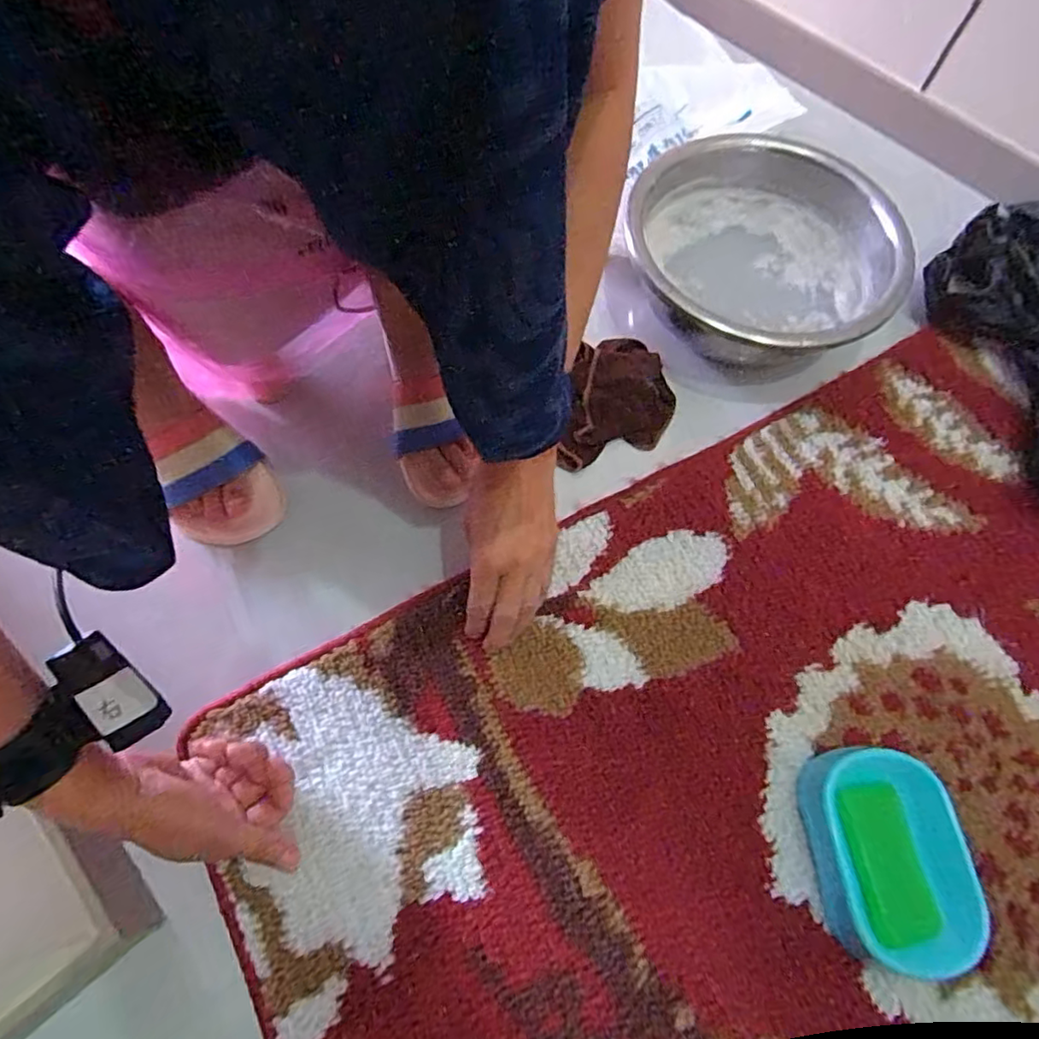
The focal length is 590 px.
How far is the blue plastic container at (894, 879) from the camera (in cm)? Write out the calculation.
Endpoints: (868, 746), (924, 982)
Actual span ~ 18.2 cm
Span in pixels = sqrt((924 - 868)**2 + (982 - 746)**2) = 243 px
Depth = focal length * actual span / span in pixels = 590 * 18.2 / 243 = 44.2 cm
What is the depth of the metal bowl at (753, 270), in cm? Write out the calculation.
Endpoints: (629, 251), (915, 251)
Actual span ~ 31.2 cm
Span in pixels = 915 - 629 = 286 px
Depth = focal length * actual span / span in pixels = 590 * 31.2 / 286 = 64.4 cm
